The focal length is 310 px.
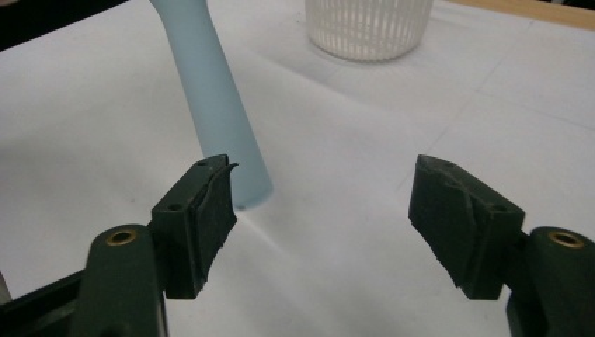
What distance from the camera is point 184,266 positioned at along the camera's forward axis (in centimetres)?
7.2

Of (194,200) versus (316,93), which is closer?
(194,200)

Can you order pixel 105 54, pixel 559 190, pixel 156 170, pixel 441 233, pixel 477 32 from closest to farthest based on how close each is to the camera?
1. pixel 441 233
2. pixel 559 190
3. pixel 156 170
4. pixel 477 32
5. pixel 105 54

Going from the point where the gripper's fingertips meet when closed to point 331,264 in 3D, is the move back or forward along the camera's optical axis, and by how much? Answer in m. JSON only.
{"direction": "forward", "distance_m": 0.067}

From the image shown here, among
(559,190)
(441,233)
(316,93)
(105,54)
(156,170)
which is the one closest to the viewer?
(441,233)

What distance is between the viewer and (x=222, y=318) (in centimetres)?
16.6

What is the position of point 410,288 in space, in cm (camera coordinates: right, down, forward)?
(6.2, 6.6, 16.7)

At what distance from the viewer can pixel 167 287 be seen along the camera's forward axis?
0.239ft

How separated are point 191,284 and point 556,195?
0.225 meters

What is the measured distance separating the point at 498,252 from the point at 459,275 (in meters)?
0.012

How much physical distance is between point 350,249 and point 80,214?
0.191 metres

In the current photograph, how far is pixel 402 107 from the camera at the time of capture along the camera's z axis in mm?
257

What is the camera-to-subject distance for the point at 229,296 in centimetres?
17.3

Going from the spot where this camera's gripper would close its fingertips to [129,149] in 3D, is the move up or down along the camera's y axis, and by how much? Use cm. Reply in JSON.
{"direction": "up", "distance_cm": 2.2}

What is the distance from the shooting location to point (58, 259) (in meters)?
0.197

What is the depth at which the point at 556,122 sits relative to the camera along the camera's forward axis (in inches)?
9.07

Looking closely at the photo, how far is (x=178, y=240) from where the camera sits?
0.230 ft

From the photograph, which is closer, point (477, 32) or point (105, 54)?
point (477, 32)

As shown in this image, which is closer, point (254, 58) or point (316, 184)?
point (316, 184)

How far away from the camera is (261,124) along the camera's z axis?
26.1cm

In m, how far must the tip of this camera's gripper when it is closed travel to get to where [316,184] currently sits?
0.104

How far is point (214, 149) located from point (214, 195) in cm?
16.7

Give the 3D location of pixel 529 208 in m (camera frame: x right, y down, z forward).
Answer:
(0.145, 0.025, 0.189)

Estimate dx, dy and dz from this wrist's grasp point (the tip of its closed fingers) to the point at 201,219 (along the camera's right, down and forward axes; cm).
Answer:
(-3.2, 0.6, -3.8)

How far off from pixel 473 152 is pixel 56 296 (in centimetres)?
24.1

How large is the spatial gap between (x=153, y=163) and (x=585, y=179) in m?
0.306

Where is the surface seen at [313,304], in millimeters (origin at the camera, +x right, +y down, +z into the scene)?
(9, 74, 166)
